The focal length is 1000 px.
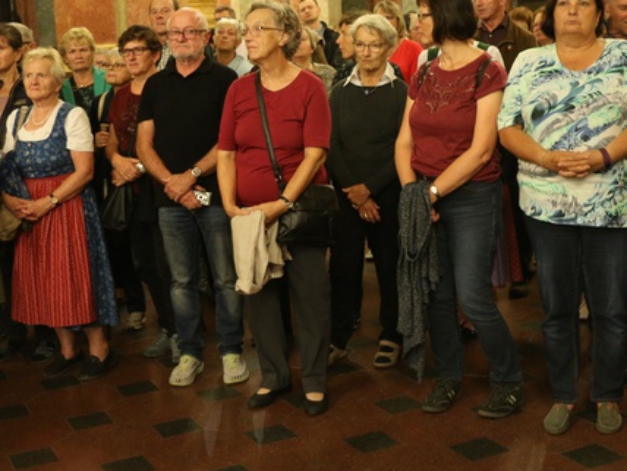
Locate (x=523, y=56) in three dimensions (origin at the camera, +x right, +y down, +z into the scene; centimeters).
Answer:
(85, -72, 399)

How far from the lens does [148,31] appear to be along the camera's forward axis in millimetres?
5141

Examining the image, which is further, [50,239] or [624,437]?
[50,239]

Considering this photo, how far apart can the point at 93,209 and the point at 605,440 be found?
109 inches

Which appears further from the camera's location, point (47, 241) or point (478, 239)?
point (47, 241)

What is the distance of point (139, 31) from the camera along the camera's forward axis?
5.14 meters

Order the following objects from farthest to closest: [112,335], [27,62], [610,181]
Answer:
1. [112,335]
2. [27,62]
3. [610,181]

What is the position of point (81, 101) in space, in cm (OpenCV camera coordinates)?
(-141, -81, 608)

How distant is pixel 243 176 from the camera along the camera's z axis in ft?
14.9

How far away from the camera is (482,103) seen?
13.6ft

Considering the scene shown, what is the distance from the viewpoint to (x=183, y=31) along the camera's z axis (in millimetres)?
4736

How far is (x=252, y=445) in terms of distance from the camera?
420 centimetres

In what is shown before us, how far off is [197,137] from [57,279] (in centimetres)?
104

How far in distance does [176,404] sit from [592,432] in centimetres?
191

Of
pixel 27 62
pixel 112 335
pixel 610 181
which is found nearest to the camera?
pixel 610 181

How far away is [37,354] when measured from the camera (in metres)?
5.58

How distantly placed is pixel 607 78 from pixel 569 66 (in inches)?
6.2

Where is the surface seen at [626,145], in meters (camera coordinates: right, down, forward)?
(1.20, -0.34, 3.79)

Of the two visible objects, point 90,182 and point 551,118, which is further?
point 90,182

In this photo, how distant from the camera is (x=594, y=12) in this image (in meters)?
3.81

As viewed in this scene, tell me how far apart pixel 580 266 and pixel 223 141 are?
1691mm

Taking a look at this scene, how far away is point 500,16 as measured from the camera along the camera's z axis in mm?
6035

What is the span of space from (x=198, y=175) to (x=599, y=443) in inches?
86.1
